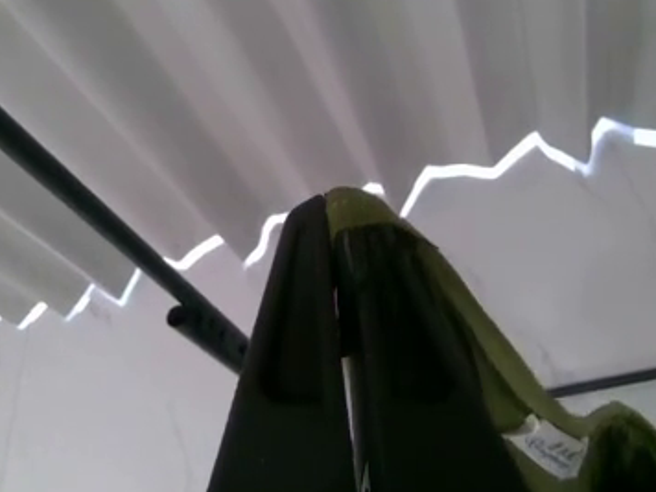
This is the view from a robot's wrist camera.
[request] Checking: how far is the spot at pixel (x=76, y=481) from my camera right now?
[1] 2.28 m [2] 1.39 m
[reply] [2]
[request] depth of the spot at pixel (x=216, y=188)
[1] 1.38 m [2] 0.88 m
[reply] [1]
[request] What distance separates the spot at pixel (x=175, y=153) from the spot at pixel (x=137, y=461)?
[1] 0.72 m [2] 1.48 m
[reply] [1]
